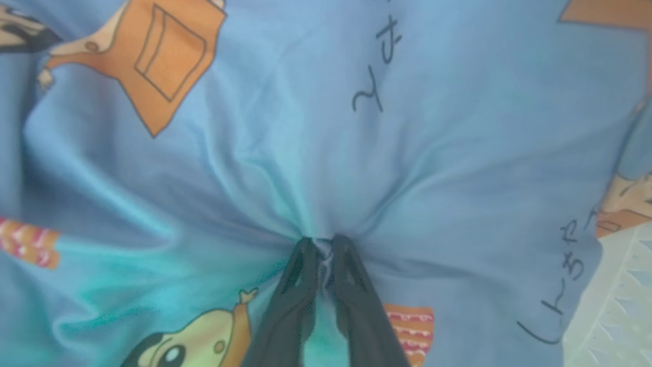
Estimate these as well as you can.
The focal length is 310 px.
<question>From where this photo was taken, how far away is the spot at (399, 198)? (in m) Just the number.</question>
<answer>0.083</answer>
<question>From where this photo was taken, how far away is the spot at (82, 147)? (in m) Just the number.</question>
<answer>0.068</answer>
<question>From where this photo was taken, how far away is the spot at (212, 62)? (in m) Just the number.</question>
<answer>0.074</answer>
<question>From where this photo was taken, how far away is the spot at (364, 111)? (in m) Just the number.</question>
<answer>0.076</answer>
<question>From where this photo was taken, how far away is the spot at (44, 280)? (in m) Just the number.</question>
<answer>0.068</answer>
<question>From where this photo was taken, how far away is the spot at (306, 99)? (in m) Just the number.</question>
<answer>0.075</answer>
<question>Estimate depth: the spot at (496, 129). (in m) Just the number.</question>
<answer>0.078</answer>
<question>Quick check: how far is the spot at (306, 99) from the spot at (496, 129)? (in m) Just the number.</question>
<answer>0.049</answer>
